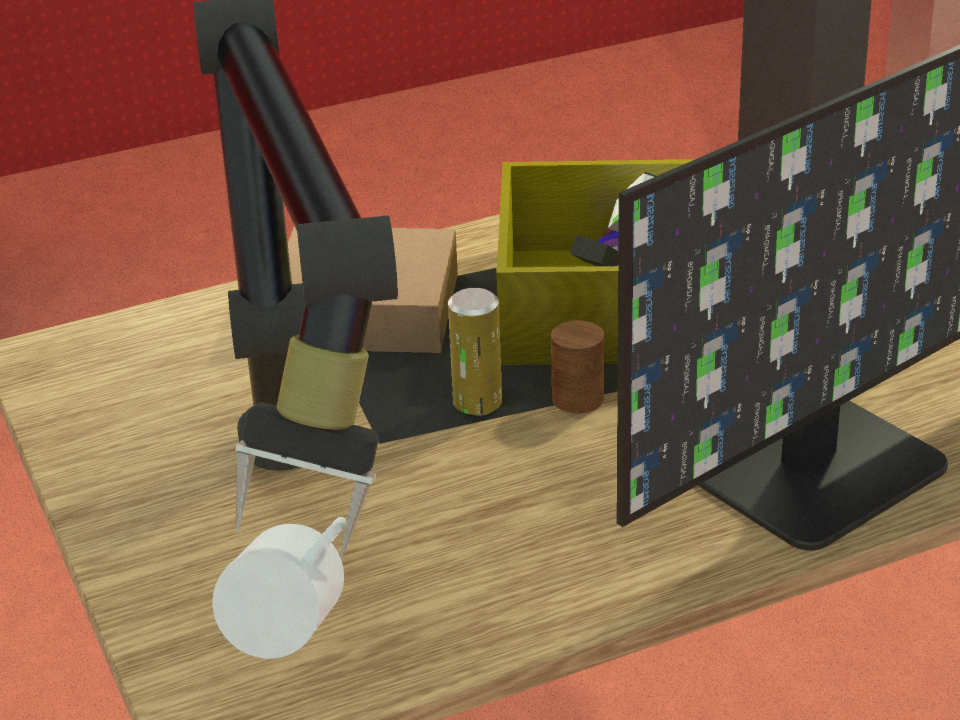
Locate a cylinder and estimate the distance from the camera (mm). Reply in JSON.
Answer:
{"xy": [577, 366], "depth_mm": 1953}

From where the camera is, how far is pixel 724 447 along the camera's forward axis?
1.746 meters

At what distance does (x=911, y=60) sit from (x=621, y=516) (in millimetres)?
3064

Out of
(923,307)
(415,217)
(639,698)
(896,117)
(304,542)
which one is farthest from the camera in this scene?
(415,217)

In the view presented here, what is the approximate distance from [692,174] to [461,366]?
477mm

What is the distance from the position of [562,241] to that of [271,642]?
87.4 centimetres

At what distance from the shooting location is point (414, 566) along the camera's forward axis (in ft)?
5.847

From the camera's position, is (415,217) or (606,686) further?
(415,217)

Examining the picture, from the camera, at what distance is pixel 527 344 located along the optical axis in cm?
205.4

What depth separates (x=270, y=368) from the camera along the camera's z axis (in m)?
1.869

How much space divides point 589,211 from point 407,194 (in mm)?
2047

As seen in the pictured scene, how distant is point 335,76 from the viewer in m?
4.632

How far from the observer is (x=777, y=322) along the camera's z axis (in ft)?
5.633

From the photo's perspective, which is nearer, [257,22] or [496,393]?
[257,22]

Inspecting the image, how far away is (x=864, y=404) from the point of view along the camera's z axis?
1.982 metres

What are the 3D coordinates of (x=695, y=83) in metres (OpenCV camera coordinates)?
(0.547, -0.702, 4.704)

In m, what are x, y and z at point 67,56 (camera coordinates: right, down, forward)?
(-0.963, -0.708, 4.323)

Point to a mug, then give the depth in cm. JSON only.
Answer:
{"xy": [279, 589], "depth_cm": 151.9}

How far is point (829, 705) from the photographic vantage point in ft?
9.273
